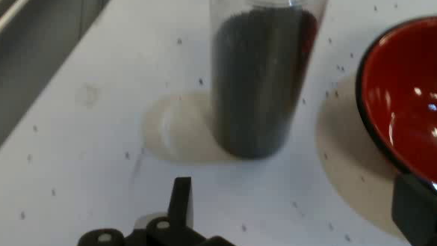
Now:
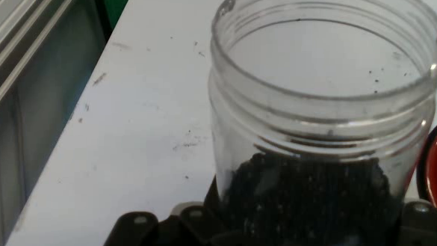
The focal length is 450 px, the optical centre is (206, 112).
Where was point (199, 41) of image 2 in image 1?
out of view
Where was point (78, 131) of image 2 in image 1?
out of view
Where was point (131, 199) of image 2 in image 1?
[175, 24]
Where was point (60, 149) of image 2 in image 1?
out of view
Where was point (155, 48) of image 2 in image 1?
out of view
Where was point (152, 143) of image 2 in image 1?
out of view
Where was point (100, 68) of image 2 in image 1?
out of view
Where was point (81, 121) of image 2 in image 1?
out of view
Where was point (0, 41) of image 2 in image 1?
out of view
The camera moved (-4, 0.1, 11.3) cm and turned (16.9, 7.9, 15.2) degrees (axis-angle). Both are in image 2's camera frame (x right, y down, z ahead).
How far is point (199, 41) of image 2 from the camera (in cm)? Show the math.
Match in image 1: out of view, so can't triangulate
Depth by eye ≈ 44.7 cm
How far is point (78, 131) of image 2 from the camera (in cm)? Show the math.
Match in image 1: out of view, so can't triangulate
Depth by eye ≈ 36.5 cm
